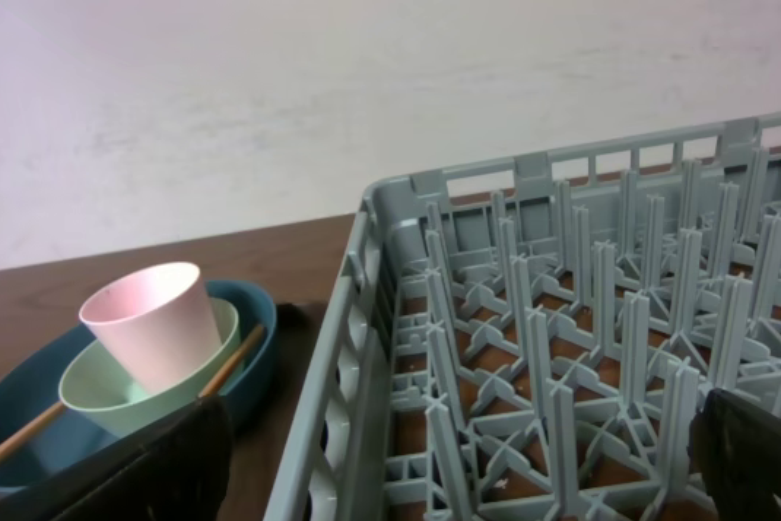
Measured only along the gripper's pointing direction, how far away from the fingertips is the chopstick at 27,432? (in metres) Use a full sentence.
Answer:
The forward distance from the fingertips along the approach axis to the chopstick at 27,432 is 0.146 m.
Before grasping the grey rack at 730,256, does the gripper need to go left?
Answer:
No.
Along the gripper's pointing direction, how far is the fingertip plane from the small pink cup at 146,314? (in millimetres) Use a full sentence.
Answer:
The gripper's remaining advance to be level with the small pink cup at 146,314 is 188 mm.
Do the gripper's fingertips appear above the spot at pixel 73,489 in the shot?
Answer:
Yes.
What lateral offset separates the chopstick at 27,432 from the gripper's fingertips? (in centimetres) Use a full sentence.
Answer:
With respect to the gripper tips, the lateral displacement of the chopstick at 27,432 is 26.5 cm left.
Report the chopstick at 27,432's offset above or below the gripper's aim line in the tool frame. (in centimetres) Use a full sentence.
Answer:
The TCP, moving up or down in gripper coordinates to center on the chopstick at 27,432, needs to go 14.6 cm down.
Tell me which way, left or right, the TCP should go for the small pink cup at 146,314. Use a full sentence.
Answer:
To grasp the small pink cup at 146,314, the jaws have to slide left.
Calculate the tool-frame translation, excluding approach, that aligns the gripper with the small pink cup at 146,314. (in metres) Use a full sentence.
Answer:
The sideways and vertical offset from the gripper's axis to the small pink cup at 146,314 is 0.200 m left and 0.086 m down.
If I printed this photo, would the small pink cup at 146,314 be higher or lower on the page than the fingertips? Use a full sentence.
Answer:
In the photo, the small pink cup at 146,314 appears higher than the fingertips.
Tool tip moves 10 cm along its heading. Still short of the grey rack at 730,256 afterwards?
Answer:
Yes.
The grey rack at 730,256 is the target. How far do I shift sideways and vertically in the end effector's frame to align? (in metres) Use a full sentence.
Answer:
To center the grey rack at 730,256 on the tool axis, the gripper moves 0.217 m right and 0.081 m down.
